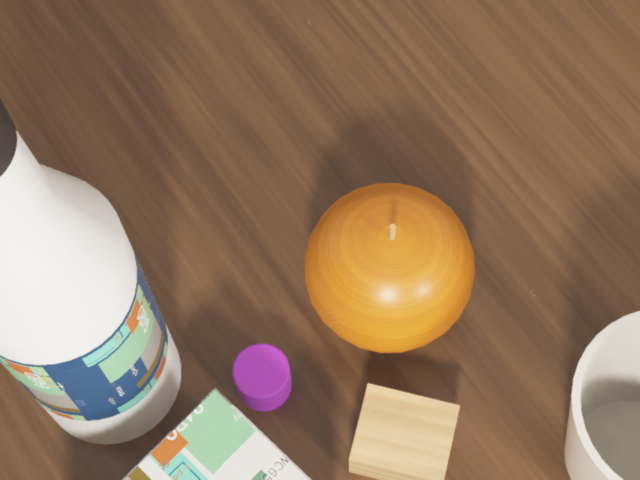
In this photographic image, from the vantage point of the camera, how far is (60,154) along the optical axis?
548mm

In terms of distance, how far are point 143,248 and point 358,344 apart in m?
0.115

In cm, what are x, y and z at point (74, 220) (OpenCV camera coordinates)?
(-7.4, -0.6, 35.2)

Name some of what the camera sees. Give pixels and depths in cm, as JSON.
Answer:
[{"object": "block", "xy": [402, 436], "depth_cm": 46.7}]

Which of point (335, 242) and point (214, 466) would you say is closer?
point (214, 466)

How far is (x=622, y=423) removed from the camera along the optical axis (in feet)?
1.603

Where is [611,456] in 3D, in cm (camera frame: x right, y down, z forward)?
(12.0, 8.9, 48.3)

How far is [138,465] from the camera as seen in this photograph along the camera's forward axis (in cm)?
42.3

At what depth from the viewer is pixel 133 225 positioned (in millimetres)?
533

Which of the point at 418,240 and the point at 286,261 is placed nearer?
the point at 418,240

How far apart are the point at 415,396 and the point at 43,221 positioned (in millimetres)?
193

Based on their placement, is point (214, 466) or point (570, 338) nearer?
point (214, 466)

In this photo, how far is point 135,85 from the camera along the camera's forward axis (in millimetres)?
562

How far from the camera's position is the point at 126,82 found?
1.846 ft

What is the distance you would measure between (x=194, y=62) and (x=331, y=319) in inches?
6.45

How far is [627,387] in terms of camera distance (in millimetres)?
481

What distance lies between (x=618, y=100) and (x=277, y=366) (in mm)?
209

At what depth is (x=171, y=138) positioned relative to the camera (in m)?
0.550
